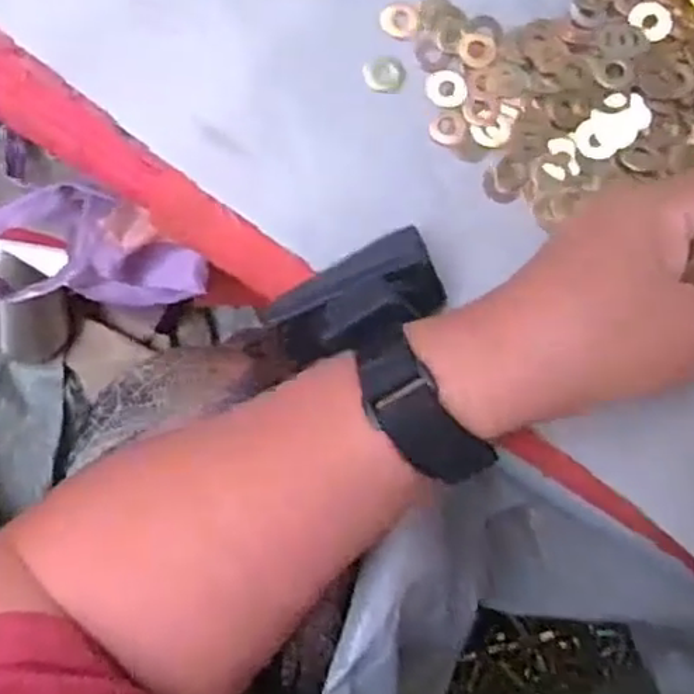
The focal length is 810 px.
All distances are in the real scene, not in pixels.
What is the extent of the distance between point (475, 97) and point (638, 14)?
81mm

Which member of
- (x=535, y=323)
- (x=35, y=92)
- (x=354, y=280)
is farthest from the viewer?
(x=35, y=92)

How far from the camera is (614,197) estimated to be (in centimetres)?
27.4

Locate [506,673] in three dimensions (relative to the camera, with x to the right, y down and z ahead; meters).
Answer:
(0.149, 0.299, 0.806)

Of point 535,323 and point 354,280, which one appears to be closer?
point 535,323

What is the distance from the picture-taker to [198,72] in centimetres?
34.6

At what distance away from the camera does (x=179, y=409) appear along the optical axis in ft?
1.239

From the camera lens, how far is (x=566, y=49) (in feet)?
1.126

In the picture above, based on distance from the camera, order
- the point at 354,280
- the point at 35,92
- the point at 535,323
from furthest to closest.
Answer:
1. the point at 35,92
2. the point at 354,280
3. the point at 535,323

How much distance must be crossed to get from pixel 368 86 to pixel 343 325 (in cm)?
11.2

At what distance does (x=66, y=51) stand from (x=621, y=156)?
0.245m

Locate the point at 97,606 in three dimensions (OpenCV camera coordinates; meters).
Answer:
(-0.088, 0.089, 0.298)

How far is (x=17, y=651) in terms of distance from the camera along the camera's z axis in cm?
28.7

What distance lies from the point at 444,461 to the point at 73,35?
240 mm

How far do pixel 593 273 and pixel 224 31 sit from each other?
0.196 metres

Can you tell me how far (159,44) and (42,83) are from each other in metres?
0.054

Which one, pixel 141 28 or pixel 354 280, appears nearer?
pixel 354 280

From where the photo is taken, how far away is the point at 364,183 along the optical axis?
342 mm

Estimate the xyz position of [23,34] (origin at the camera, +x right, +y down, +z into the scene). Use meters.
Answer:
(-0.141, -0.137, 0.337)

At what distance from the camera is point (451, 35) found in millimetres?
349

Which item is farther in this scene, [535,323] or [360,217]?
[360,217]

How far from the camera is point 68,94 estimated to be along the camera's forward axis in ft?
1.125

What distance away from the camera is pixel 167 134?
34.1cm
